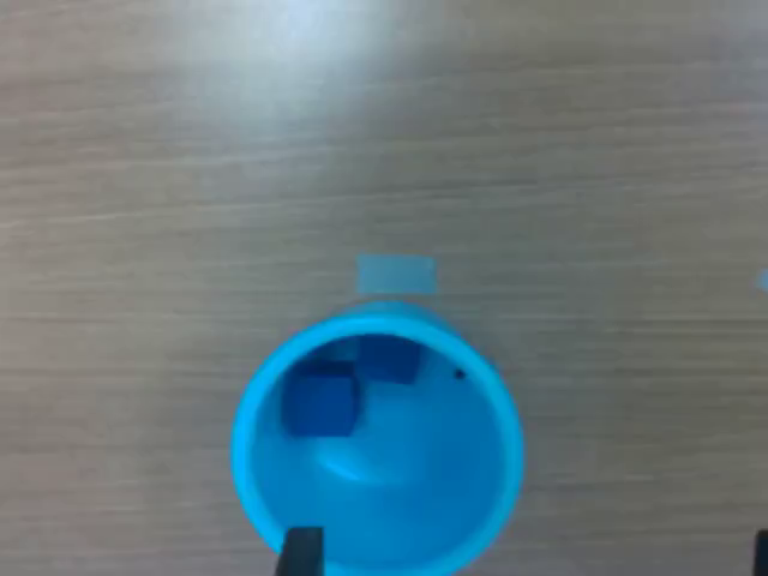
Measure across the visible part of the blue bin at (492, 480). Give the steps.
Actual size ~ 10.0 cm
Edges: (232, 438), (522, 438)
Size in the image = 522 - 232 = 290 px
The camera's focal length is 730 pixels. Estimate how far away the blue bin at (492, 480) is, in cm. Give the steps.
Distance from the camera = focal length * actual size / size in the image = 730 * 10.0 / 290 = 25.2 cm
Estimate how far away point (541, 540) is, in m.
0.333
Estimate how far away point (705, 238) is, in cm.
30.4
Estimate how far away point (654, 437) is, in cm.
32.1
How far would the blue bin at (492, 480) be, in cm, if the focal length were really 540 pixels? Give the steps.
Distance from the camera = focal length * actual size / size in the image = 540 * 10.0 / 290 = 18.6 cm
